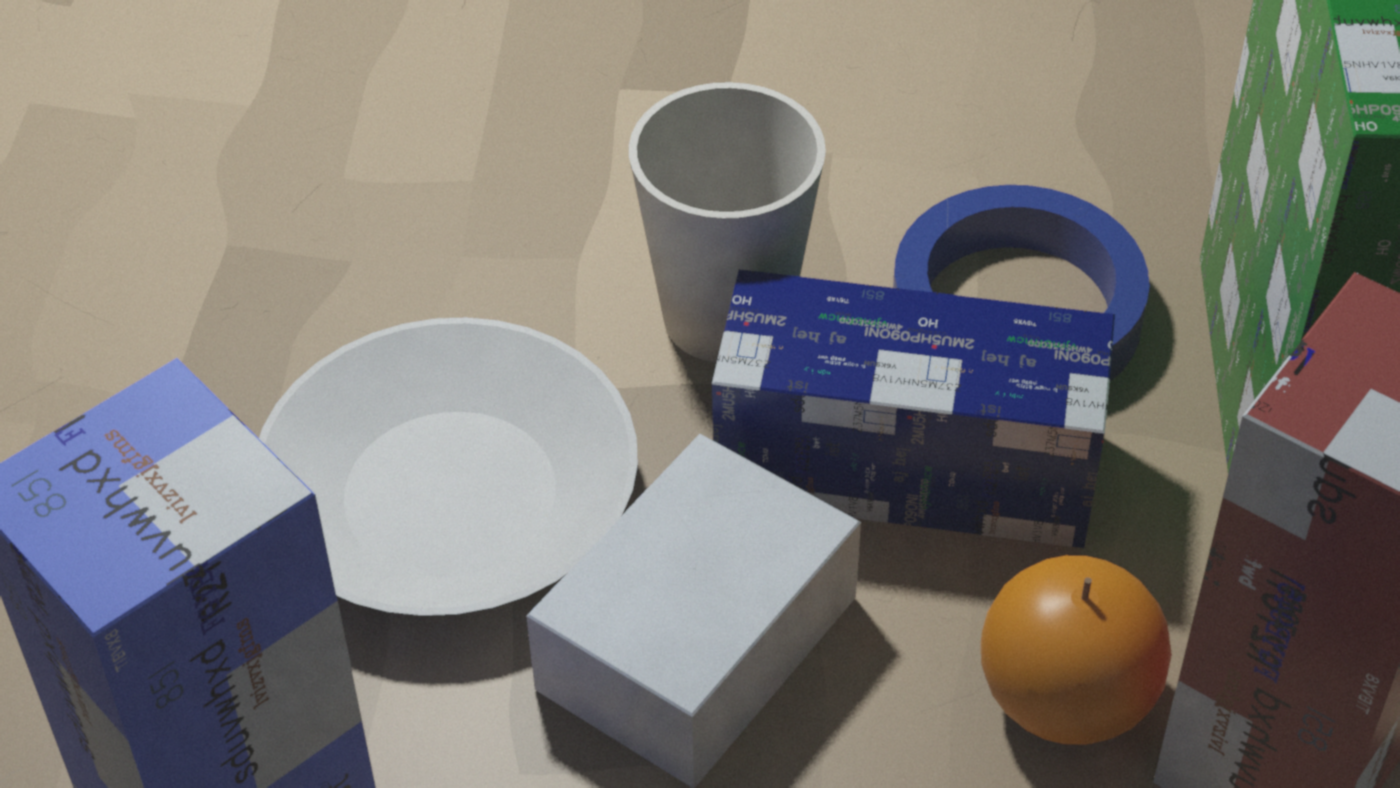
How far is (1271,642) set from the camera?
2.492 feet

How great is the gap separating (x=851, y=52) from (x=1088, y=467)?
0.297 meters

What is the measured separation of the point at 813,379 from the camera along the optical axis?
2.902 ft

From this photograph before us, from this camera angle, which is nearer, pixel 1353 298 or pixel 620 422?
pixel 1353 298

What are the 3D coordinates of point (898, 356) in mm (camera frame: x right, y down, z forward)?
(73, -14, 891)

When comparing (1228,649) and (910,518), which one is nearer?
(1228,649)

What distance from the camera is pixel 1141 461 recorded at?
37.27 inches

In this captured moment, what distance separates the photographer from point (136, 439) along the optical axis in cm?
69.0

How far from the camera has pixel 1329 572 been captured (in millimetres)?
722

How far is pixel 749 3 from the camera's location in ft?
3.706

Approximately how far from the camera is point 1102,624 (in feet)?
2.700

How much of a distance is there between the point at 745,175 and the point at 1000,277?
0.389ft

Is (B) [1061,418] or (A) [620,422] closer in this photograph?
(B) [1061,418]

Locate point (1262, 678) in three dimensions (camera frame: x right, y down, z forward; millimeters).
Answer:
(179, 90, 774)

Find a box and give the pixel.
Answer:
(918,403)

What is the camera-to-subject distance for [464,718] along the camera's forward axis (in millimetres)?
871

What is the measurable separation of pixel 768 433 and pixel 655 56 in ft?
0.885

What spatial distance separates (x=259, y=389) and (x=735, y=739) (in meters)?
0.253
